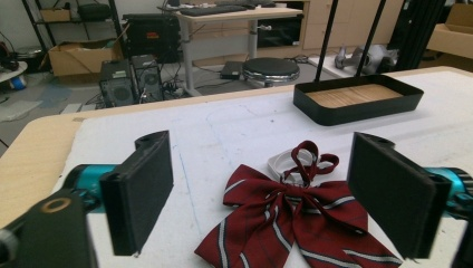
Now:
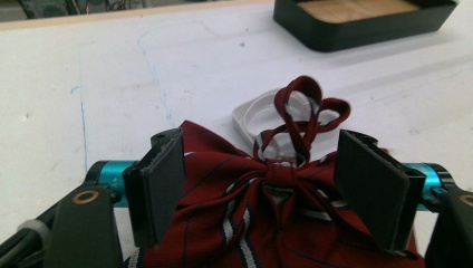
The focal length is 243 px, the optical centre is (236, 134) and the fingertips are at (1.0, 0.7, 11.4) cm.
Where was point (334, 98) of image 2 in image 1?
[329, 154]
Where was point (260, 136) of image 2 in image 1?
[283, 173]
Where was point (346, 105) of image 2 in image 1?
[336, 158]
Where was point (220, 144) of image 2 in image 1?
[260, 175]
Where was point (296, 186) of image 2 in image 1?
[303, 196]
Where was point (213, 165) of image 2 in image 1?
[257, 186]
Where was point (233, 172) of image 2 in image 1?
[268, 189]
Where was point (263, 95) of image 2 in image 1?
[285, 151]
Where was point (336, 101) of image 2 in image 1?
[330, 155]
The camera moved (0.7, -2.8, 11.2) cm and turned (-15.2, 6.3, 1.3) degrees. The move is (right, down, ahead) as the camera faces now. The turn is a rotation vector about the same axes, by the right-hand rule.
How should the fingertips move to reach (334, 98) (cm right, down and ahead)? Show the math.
Match in image 1: (329, 154)
Lens distortion: small
Corrected for the turn = (329, 154) rotated by (15.2, -6.3, -1.3) degrees = (300, 88)
Shift in x = 300 - 334 = -34 px
Pixels from centre = 300 - 236 = 64 px
Depth = (focal length * move right - pixels from centre * move ahead) / shift = (243 * 0.7 - 64 * 11.2) / (-34) = (170.1 - 716.8) / (-34) = -546.7 / (-34) = 16.1 cm
Right of the camera = (x - centre x) * depth / focal length = (334 - 236) * 16.1 / 243 = 6.5 cm
Down from the camera = (y - centre y) * depth / focal length = (98 - 134) * 16.1 / 243 = -2.4 cm
From the fingertips = (right, down, depth) - fingertips = (6.5, -2.4, 16.1) - (1.0, 0.7, 11.4) = (5.5, -3.1, 4.7) cm
Between the fingers? no
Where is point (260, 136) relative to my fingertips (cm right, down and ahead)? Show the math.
Match in image 1: (283, 173)
Lens distortion: small
Corrected for the turn = (283, 173) rotated by (15.2, -6.3, -1.3) degrees = (256, 107)
Shift in y = 107 - 136 = -29 px
Pixels from centre = 107 - 134 = -27 px
Depth = (focal length * move down - pixels from centre * move ahead) / shift = (243 * (-2.8) - (-27) * 11.2) / (-29) = (-680.4 - (-302.4)) / (-29) = -378 / (-29) = 13.0 cm
Right of the camera = (x - centre x) * depth / focal length = (260 - 236) * 13.0 / 243 = 1.3 cm
Down from the camera = (y - centre y) * depth / focal length = (136 - 134) * 13.0 / 243 = 0.1 cm
From the fingertips = (right, down, depth) - fingertips = (1.3, 0.1, 13.0) - (1.0, 0.7, 11.4) = (0.3, -0.6, 1.6) cm
Between the fingers? no
